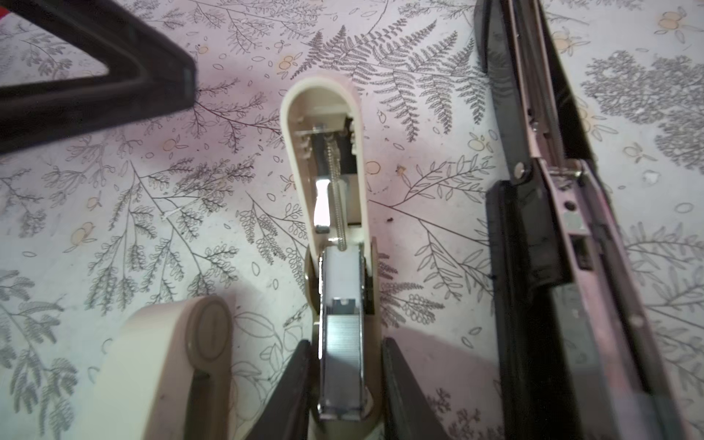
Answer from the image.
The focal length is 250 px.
1. Suppose the camera were aimed squarely at the black stapler at pixel (552, 228). Which way, left or right, should it pan to center the staples at pixel (340, 334)?
Left
2. If I want to set a napkin beside the black stapler at pixel (552, 228) on the side away from the staples at pixel (340, 334), which side of the black stapler at pixel (552, 228) is that in the image, left or right?
Right
